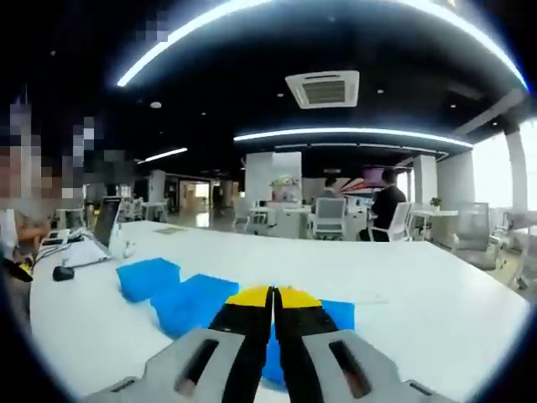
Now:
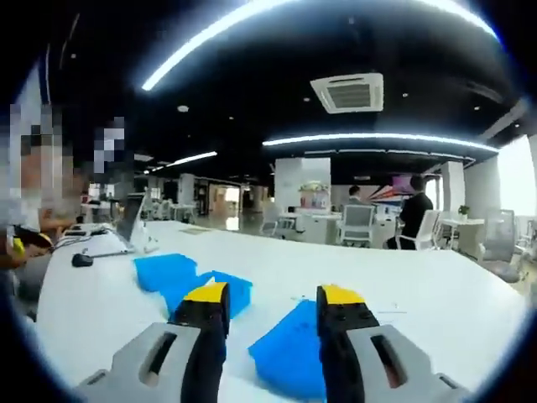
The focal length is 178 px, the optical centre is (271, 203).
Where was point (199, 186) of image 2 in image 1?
[169, 183]
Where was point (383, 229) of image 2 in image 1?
[355, 221]
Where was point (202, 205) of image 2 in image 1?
[172, 202]
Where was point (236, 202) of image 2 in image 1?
[206, 198]
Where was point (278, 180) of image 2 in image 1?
[248, 174]
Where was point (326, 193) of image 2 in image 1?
[297, 187]
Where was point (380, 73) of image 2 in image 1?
[357, 70]
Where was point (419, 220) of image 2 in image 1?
[392, 212]
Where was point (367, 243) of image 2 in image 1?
[340, 235]
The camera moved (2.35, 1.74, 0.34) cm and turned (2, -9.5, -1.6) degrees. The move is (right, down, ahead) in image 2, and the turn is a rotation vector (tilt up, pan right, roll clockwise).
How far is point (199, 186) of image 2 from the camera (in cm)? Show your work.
Match in image 1: (169, 183)
Lens distortion: too large to triangulate
Estimated depth ~ 440.8 cm
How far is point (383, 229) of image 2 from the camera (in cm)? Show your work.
Match in image 1: (355, 221)
Lens distortion: too large to triangulate
Estimated depth ~ 234.8 cm
